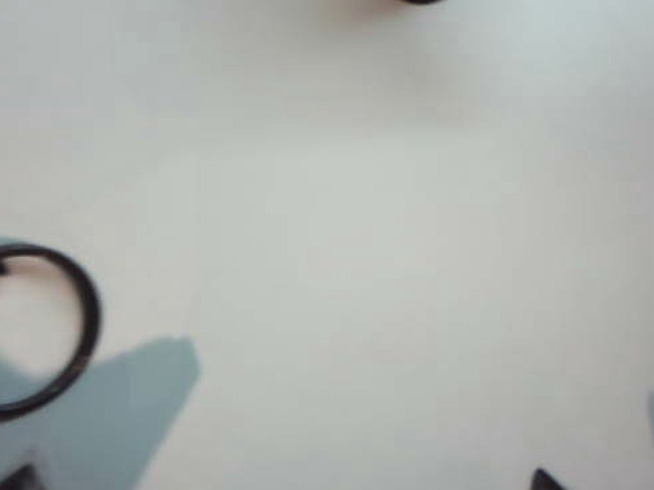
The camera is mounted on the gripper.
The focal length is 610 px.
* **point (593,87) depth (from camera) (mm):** 312
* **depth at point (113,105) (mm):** 146
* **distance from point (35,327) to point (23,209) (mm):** 25
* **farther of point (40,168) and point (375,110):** point (375,110)
